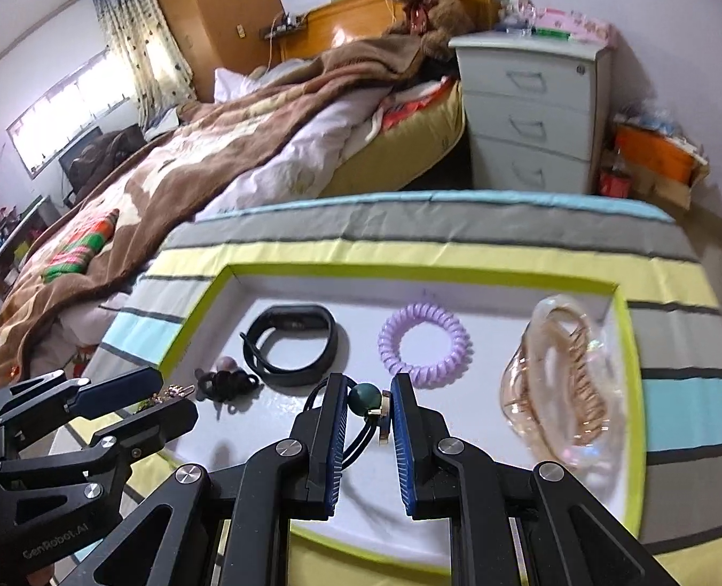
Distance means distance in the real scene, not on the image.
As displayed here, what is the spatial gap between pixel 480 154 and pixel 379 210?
78.4 cm

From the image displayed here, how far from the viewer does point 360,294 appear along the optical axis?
220mm

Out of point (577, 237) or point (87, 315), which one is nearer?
point (577, 237)

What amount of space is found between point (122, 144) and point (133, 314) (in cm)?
228.7

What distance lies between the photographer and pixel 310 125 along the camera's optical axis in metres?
0.657

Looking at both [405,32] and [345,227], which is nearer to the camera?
[345,227]

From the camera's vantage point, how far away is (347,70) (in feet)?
2.604

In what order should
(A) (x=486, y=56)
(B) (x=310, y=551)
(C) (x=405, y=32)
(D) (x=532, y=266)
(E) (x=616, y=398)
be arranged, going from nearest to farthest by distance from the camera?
(E) (x=616, y=398), (B) (x=310, y=551), (D) (x=532, y=266), (A) (x=486, y=56), (C) (x=405, y=32)

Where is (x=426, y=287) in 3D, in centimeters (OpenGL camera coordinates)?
(4.0, 0.3, -19.8)

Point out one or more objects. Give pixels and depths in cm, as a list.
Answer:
- dark green bead (366, 397): 11.7 cm

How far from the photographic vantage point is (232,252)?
319 millimetres

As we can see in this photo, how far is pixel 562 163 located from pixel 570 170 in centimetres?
3.1

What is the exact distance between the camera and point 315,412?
0.095m

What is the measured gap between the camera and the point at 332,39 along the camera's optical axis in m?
1.394

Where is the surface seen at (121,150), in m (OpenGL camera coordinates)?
(-1.687, 1.019, -1.699)

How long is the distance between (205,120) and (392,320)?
1553 millimetres

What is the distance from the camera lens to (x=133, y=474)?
0.565ft

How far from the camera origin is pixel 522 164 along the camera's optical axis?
81.7cm
